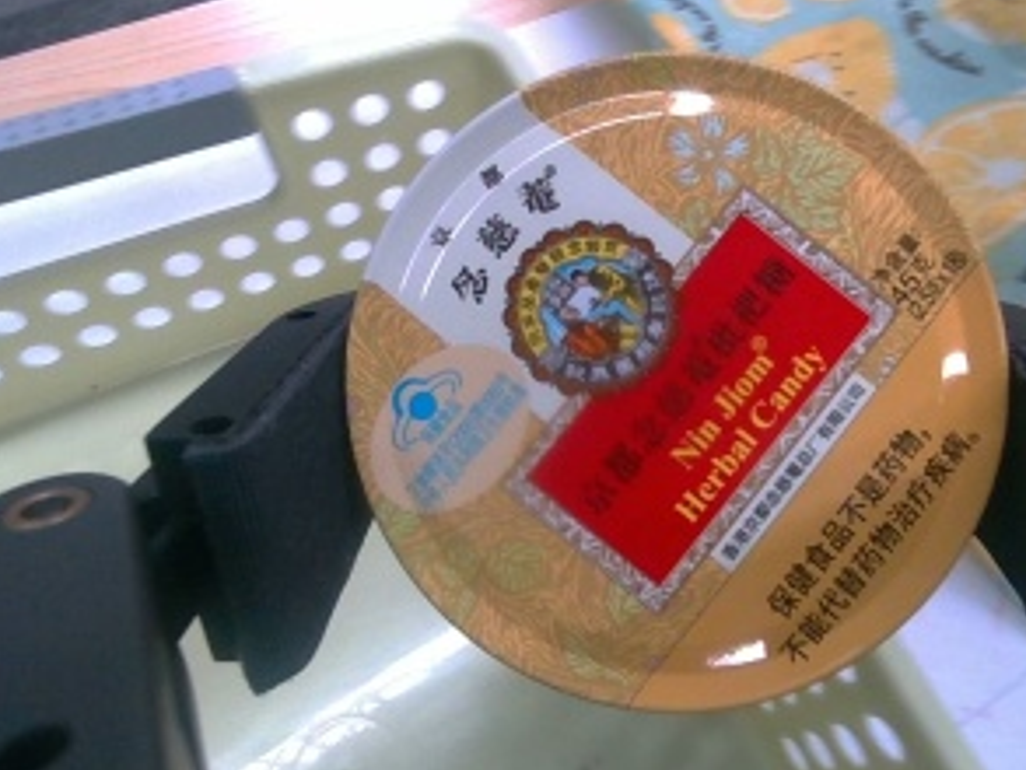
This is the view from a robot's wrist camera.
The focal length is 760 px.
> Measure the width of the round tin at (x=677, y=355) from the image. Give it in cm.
6.1 centimetres
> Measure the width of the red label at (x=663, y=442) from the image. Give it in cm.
1.3 centimetres
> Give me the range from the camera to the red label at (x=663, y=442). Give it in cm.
6.9 centimetres
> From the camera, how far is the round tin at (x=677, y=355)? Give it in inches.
2.7 inches
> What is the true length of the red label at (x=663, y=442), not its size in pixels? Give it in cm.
3.1 centimetres
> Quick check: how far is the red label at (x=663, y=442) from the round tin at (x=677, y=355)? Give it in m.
0.008 metres
